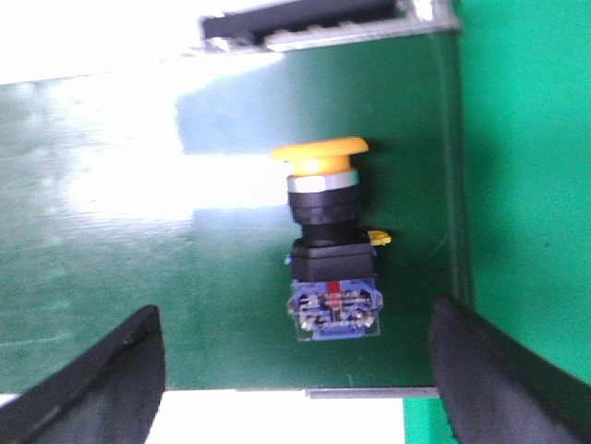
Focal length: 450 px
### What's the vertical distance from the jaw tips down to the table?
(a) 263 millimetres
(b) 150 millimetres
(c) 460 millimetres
(b) 150 millimetres

